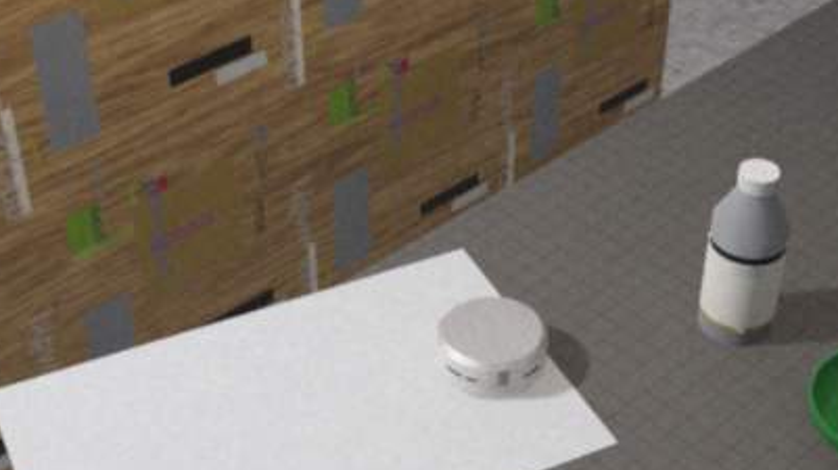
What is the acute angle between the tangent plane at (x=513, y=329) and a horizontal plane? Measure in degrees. 0
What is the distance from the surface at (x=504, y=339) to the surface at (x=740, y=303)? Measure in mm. 187
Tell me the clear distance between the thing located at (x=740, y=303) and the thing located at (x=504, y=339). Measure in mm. 132
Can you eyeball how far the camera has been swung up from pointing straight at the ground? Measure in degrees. 52
